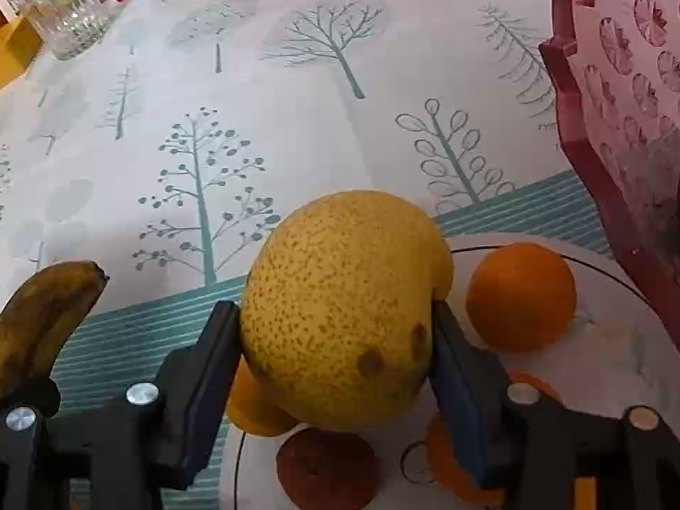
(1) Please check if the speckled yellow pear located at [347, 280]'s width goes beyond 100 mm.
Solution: No
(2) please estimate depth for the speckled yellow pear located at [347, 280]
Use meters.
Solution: 0.096 m or so.
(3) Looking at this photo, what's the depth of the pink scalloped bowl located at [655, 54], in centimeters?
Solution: The depth is 17.3 cm.
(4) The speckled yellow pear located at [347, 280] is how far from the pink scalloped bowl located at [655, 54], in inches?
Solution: Estimated: 8.3 in.
